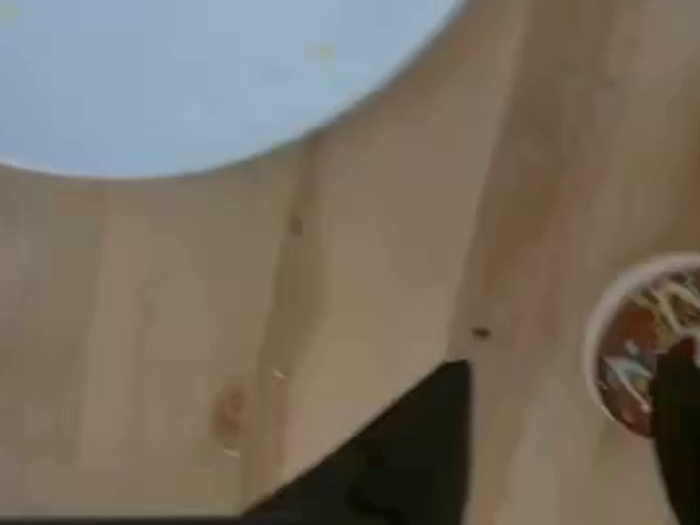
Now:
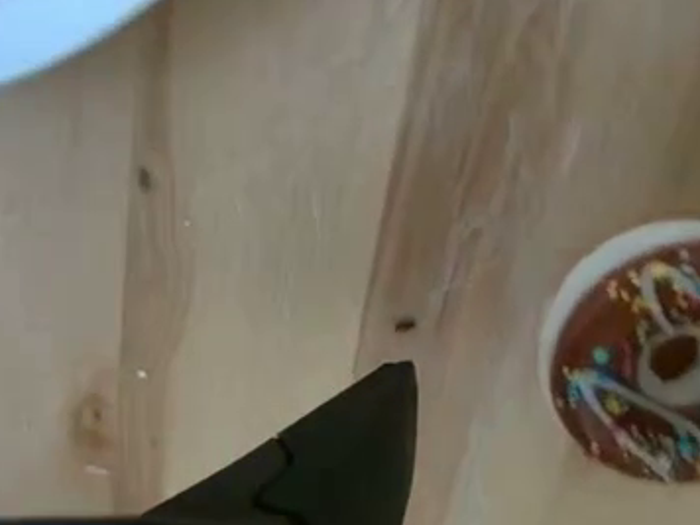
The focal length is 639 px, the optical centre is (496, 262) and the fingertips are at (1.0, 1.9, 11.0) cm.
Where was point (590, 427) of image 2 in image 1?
[624, 402]
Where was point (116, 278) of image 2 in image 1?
[266, 300]
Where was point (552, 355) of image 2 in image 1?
[595, 350]
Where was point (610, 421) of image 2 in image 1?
[639, 397]
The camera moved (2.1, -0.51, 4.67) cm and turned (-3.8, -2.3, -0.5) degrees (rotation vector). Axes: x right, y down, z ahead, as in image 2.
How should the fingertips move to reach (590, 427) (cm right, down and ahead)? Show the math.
In image 1: (624, 402)
Lens distortion: small
Corrected for the turn = (624, 402) rotated by (3.8, 2.3, 0.5) degrees = (648, 360)
Shift in y = 360 - 427 = -67 px
Pixels from centre = 360 - 262 = 98 px
Depth = (focal length * move down - pixels from centre * move ahead) / shift = (639 * (-0.51) - 98 * 4.67) / (-67) = (-325.89 - 457.66) / (-67) = -783.55 / (-67) = 11.7 cm
Right of the camera = (x - centre x) * depth / focal length = (590 - 496) * 11.7 / 639 = 1.7 cm
Down from the camera = (y - centre y) * depth / focal length = (427 - 262) * 11.7 / 639 = 3.0 cm
Offset = (right, down, depth) - fingertips = (1.7, 3.0, 11.7) - (1.0, 1.9, 11.0) = (0.7, 1.1, 0.7) cm
Between the fingers? maybe
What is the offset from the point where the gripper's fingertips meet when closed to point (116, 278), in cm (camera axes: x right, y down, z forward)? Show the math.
In image 1: (266, 300)
Lens distortion: small
Corrected for the turn = (266, 300) rotated by (3.8, 2.3, 0.5) degrees = (295, 255)
Shift in x = 295 - 116 = 179 px
Pixels from centre = 295 - 496 = -201 px
Depth = (focal length * move right - pixels from centre * move ahead) / shift = (639 * 2.1 - (-201) * 4.67) / 179 = (1341.9 - (-938.67)) / 179 = 2280.57 / 179 = 12.7 cm
Right of the camera = (x - centre x) * depth / focal length = (116 - 496) * 12.7 / 639 = -7.6 cm
Down from the camera = (y - centre y) * depth / focal length = (278 - 262) * 12.7 / 639 = 0.3 cm
Offset = (right, down, depth) - fingertips = (-7.6, 0.3, 12.7) - (1.0, 1.9, 11.0) = (-8.6, -1.6, 1.7) cm
Between the fingers? no
